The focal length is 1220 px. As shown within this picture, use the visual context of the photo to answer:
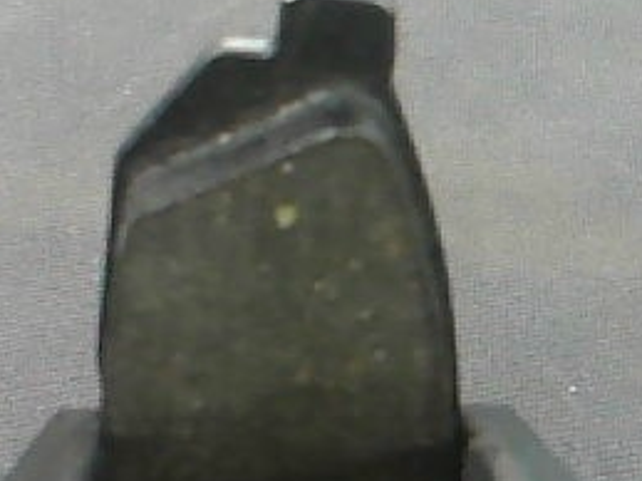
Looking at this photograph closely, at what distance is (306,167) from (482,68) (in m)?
0.39

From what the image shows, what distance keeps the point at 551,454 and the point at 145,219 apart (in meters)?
0.04

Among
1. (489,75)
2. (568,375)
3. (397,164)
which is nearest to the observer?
(397,164)

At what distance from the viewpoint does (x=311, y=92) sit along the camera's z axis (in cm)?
11.6

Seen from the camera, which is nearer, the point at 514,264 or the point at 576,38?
the point at 514,264

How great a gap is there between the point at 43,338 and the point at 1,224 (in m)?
0.06

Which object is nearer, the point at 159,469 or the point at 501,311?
the point at 159,469

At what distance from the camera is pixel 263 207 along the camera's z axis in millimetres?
114

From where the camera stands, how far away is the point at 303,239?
11.5cm

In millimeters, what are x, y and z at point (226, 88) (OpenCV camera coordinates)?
(-9, -15, 119)

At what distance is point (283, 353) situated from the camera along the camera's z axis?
0.383 ft

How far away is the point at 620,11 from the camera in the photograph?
1.714ft

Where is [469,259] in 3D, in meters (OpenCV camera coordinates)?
(0.051, 0.006, 0.422)

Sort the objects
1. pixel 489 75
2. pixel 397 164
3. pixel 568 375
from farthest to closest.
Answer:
pixel 489 75
pixel 568 375
pixel 397 164

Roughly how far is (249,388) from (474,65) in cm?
39.3

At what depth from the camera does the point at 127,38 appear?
0.51 m

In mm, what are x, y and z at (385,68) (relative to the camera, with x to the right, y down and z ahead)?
(6, -17, 117)

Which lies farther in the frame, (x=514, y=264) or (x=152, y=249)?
(x=514, y=264)

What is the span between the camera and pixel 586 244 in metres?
0.43

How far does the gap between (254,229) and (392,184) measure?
1.4 centimetres

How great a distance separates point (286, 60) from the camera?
4.62 inches

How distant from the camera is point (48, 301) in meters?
0.41
